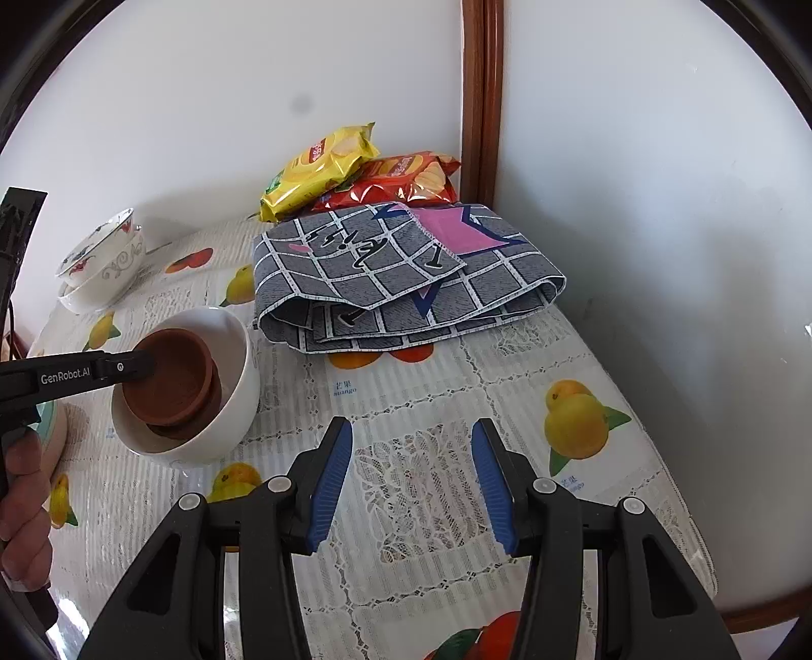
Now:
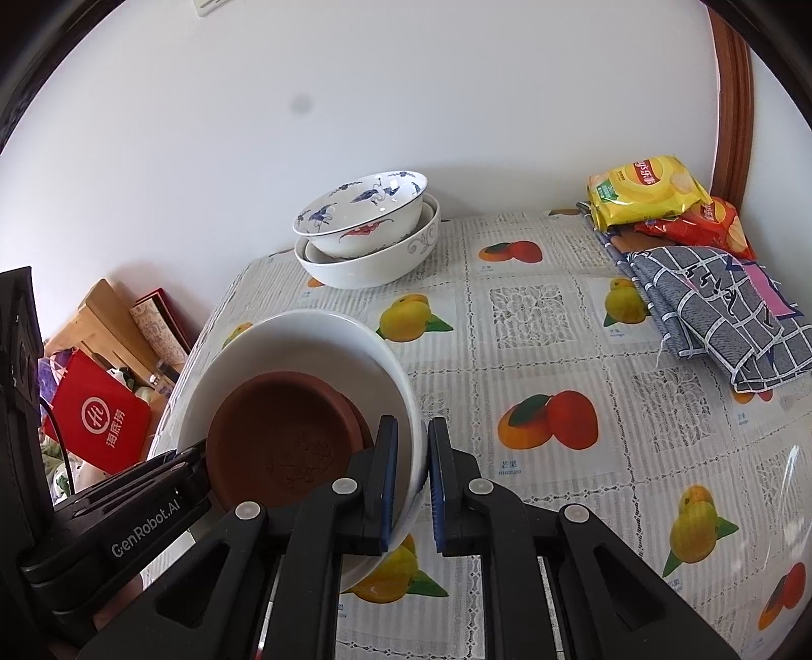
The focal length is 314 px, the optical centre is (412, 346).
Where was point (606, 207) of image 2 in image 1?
[269, 198]
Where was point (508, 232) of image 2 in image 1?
[202, 243]
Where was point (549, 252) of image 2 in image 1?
[218, 254]
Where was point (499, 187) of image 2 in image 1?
[208, 203]
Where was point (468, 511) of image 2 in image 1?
on the gripper
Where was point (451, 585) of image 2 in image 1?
[77, 516]
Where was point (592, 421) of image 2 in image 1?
hidden
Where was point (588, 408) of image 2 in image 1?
hidden
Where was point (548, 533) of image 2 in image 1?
on the gripper
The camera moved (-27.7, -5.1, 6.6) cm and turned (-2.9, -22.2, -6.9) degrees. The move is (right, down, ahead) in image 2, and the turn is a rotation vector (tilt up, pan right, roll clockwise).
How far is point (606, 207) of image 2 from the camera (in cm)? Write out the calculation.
In image 1: (269, 198)
Lens distortion: too large to triangulate
Depth ≈ 32.7 cm
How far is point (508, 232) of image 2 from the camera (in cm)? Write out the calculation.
In image 1: (202, 243)
Lens distortion: too large to triangulate
Depth ≈ 41.2 cm
